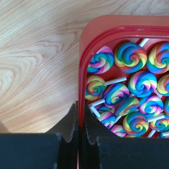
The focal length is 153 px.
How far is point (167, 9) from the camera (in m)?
0.159
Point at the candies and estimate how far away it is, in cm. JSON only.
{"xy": [153, 87], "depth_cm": 14.8}
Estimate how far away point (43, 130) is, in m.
0.228
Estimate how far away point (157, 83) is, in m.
0.151
